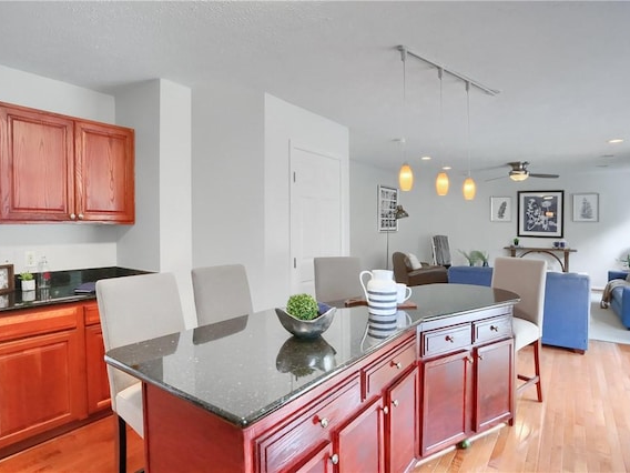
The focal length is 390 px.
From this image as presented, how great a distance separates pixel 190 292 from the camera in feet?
10.1

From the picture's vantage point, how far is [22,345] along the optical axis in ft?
6.99

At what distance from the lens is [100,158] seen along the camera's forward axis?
2811 millimetres

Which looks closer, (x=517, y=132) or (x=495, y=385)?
(x=495, y=385)

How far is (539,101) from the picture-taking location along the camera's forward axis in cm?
347

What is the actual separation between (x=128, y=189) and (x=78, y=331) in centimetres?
114

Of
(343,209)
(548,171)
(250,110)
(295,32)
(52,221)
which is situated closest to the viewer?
(295,32)

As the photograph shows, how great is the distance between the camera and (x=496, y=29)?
2174mm

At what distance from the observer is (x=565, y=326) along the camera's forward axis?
13.3 feet

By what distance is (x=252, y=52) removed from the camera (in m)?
2.42

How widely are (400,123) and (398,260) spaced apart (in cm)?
310

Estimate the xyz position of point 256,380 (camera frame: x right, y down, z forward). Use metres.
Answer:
(-0.17, 0.42, 1.14)

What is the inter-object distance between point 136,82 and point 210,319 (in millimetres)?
1941

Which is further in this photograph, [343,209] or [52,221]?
[343,209]

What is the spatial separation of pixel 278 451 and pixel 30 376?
6.28ft

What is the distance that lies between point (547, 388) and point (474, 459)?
4.58ft

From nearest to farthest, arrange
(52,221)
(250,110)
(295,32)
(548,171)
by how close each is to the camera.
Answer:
(295,32) → (52,221) → (250,110) → (548,171)

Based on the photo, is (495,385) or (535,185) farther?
(535,185)

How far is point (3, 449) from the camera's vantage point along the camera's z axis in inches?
82.3

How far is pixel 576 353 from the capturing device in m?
4.05

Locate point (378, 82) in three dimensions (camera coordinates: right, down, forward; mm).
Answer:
(481, -1169, 2976)

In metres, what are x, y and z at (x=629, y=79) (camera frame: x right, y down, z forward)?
(2.32, -1.16, 2.95)

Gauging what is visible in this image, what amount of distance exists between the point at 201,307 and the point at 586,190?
8.92 meters
